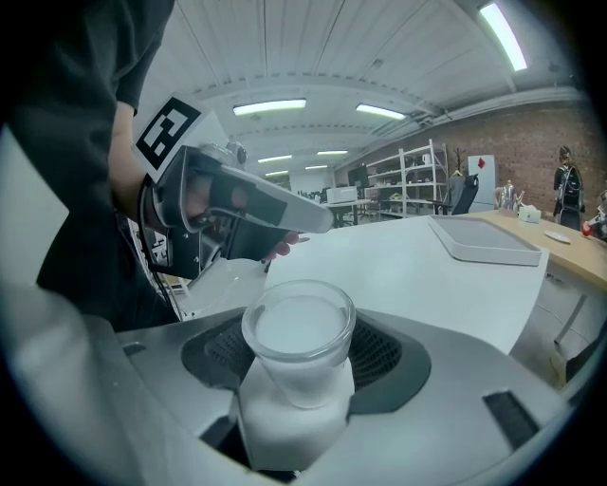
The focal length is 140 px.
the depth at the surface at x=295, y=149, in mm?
approx. 4962 millimetres
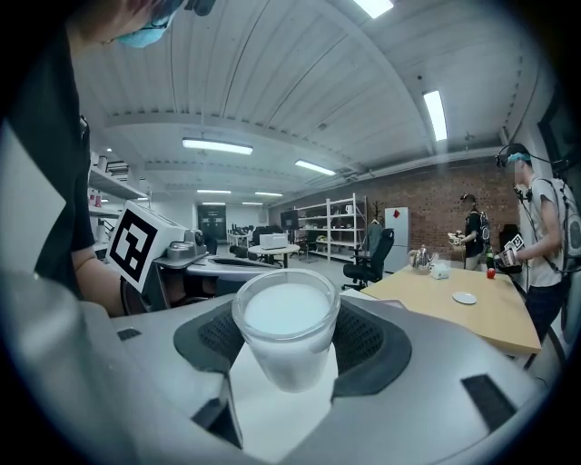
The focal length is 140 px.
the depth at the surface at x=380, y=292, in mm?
approx. 706 millimetres
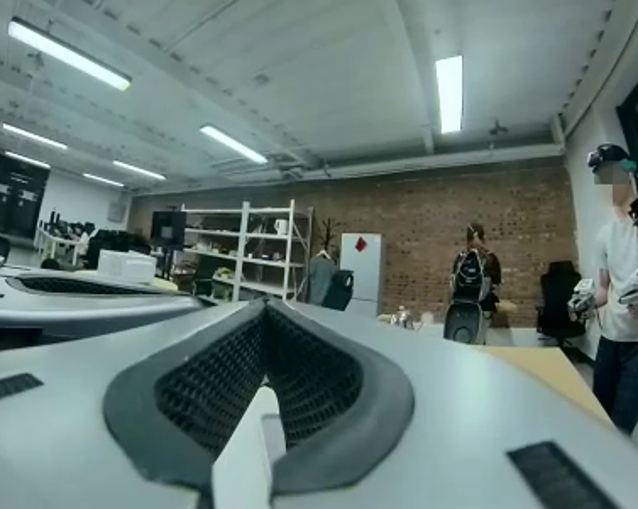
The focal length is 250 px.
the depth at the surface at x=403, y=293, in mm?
approx. 3782 millimetres
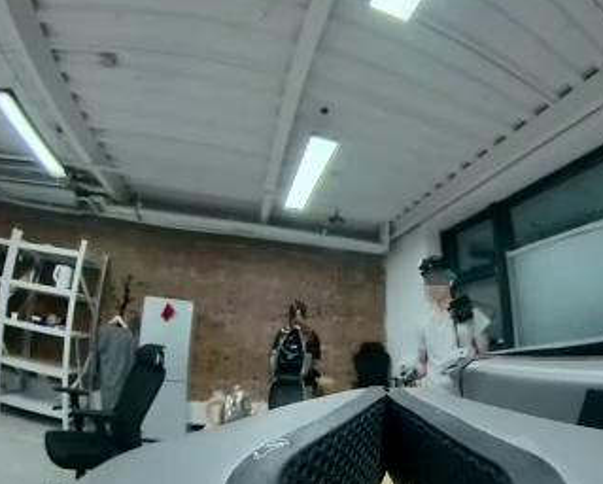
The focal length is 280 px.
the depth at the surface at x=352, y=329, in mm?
approx. 3944 millimetres
